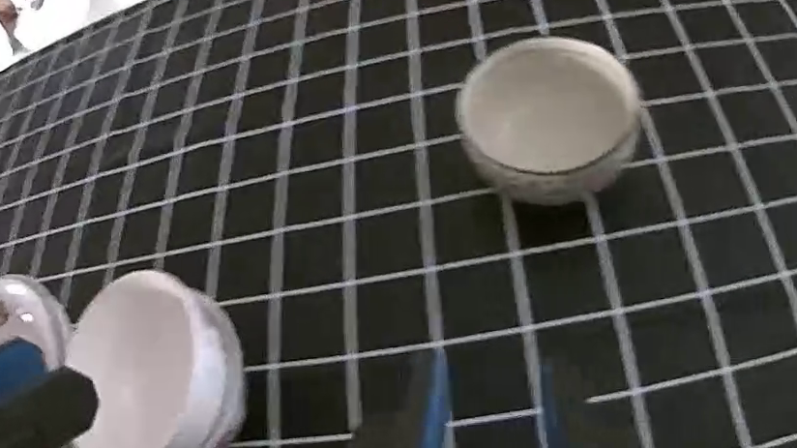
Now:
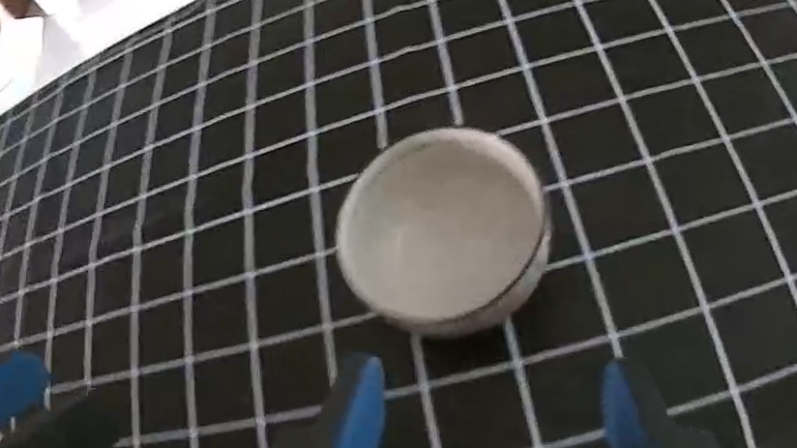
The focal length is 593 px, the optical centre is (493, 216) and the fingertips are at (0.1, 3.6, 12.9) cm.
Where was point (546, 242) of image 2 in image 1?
[633, 136]
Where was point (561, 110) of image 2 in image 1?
[631, 51]
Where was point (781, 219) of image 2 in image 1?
out of view
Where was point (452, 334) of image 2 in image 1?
[547, 198]
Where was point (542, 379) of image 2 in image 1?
[619, 255]
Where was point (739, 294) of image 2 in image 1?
[787, 199]
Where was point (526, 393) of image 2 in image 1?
[608, 264]
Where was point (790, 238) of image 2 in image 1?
out of view
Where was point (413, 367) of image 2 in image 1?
[503, 235]
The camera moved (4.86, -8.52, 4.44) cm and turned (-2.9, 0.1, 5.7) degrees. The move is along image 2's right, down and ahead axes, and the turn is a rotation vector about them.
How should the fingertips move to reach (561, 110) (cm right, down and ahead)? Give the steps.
In image 1: (631, 51)
Lens distortion: too large to triangulate
Depth by eye ~ 36.0 cm
Right of the camera = (x - centre x) * depth / focal length = (561 - 493) * 36.0 / 593 = 4.1 cm
Down from the camera = (y - centre y) * depth / focal length = (110 - 216) * 36.0 / 593 = -6.4 cm
From the fingertips = (right, down, depth) - fingertips = (4.1, -6.4, 36.0) - (0.1, 3.6, 12.9) = (4.0, -10.0, 23.1) cm
Would the fingertips close on that exact spot? no
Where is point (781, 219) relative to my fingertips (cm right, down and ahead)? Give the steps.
In image 1: out of view, so can't triangulate
Depth by eye ~ 30.3 cm
Right of the camera ~ 16.0 cm
Down from the camera ~ 0.2 cm
From the fingertips = (right, down, depth) - fingertips = (16.0, 0.2, 30.3) - (0.1, 3.6, 12.9) = (15.9, -3.4, 17.4) cm
Would the fingertips close on that exact spot? no
